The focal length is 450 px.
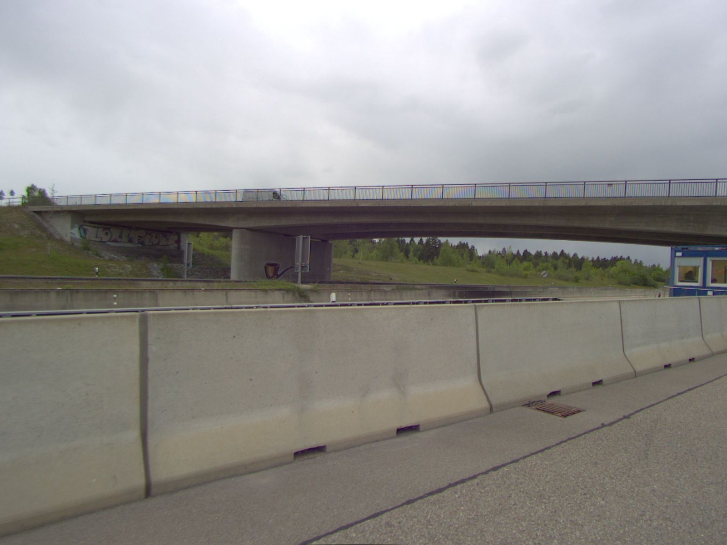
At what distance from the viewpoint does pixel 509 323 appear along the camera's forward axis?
550 cm

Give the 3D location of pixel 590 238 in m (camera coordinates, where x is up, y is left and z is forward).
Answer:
(3.09, -21.35, 42.34)

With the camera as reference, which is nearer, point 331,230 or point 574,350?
point 574,350

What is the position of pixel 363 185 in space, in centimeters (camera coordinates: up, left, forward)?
(698, 0, 3768)

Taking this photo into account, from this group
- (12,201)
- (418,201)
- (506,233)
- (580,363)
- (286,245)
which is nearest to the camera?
(580,363)

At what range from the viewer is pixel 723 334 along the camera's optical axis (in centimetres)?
1000

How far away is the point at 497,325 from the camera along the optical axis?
17.5 ft

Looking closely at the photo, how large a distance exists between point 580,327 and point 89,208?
57507 mm

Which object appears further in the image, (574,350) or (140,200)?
(140,200)

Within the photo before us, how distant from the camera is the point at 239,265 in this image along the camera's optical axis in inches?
1754

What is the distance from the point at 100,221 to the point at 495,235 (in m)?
47.9

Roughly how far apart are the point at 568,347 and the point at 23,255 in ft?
150

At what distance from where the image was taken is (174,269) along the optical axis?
1832 inches

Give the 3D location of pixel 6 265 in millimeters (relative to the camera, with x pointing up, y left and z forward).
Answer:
(545, 28538, 35418)

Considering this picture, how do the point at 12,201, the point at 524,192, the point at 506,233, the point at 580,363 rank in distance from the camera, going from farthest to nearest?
1. the point at 12,201
2. the point at 506,233
3. the point at 524,192
4. the point at 580,363

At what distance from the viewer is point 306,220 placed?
42.1 metres

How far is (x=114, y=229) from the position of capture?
5667cm

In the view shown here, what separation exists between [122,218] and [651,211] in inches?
2060

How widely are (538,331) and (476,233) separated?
41.7 m

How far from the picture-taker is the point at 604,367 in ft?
21.6

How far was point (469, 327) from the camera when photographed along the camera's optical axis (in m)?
5.06

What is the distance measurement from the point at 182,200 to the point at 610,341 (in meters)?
45.3

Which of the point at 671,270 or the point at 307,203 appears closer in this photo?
the point at 671,270
